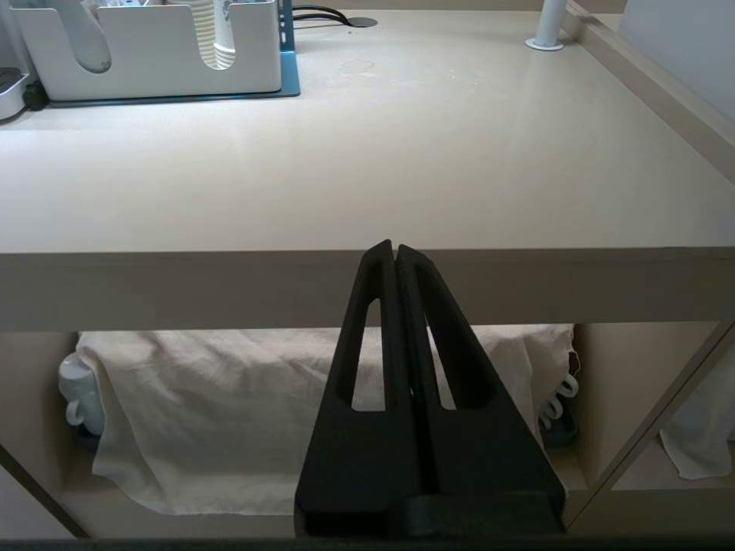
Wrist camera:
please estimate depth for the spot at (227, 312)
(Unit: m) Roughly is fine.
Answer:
It's about 0.43 meters away.
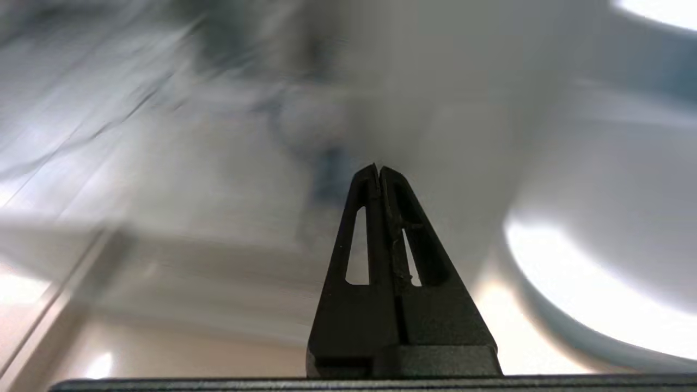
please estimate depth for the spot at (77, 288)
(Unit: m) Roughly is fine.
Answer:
It's about 0.38 meters away.
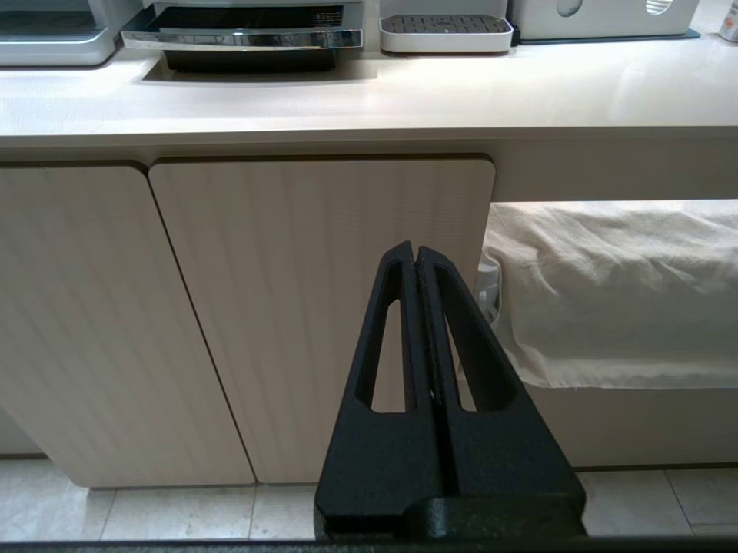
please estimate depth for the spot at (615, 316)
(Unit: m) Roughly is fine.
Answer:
It's about 0.90 meters away.
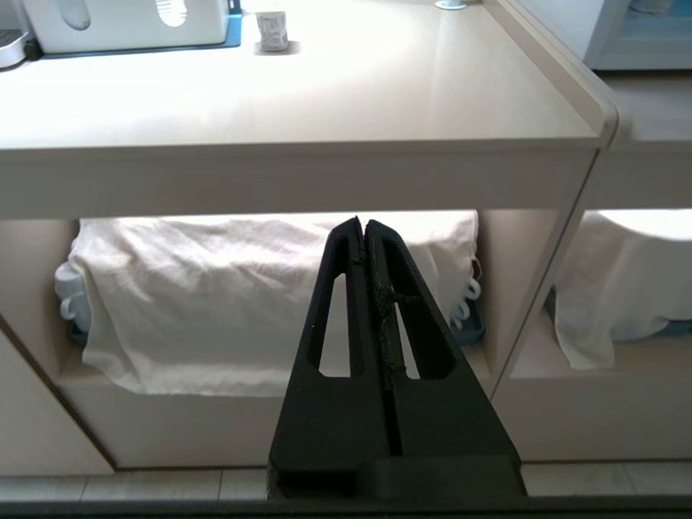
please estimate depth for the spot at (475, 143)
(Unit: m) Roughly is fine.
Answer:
It's about 0.51 meters away.
